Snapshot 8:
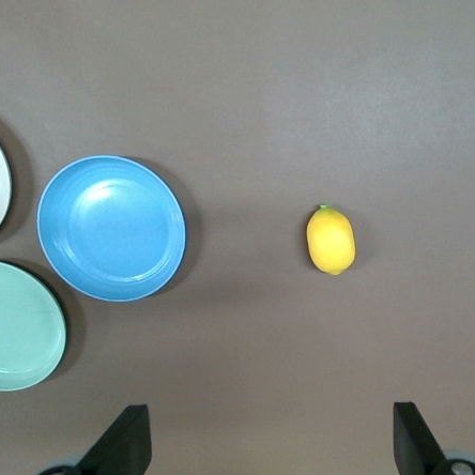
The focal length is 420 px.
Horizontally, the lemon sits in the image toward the right.
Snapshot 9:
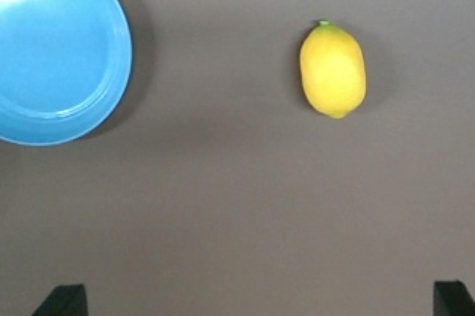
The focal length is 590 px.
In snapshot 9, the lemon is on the right.
